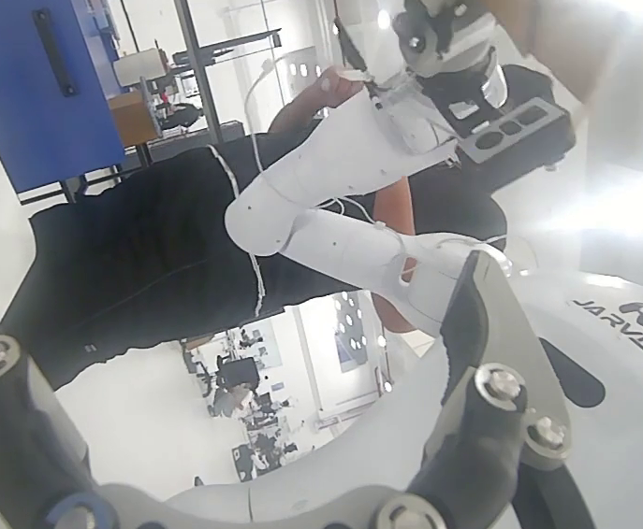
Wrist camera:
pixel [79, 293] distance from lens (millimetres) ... 793
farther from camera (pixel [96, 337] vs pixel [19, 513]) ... pixel [96, 337]
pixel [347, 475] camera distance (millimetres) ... 377
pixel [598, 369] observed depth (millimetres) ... 350
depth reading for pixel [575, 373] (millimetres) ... 358
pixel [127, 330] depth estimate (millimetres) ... 814
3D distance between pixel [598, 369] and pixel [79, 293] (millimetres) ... 788
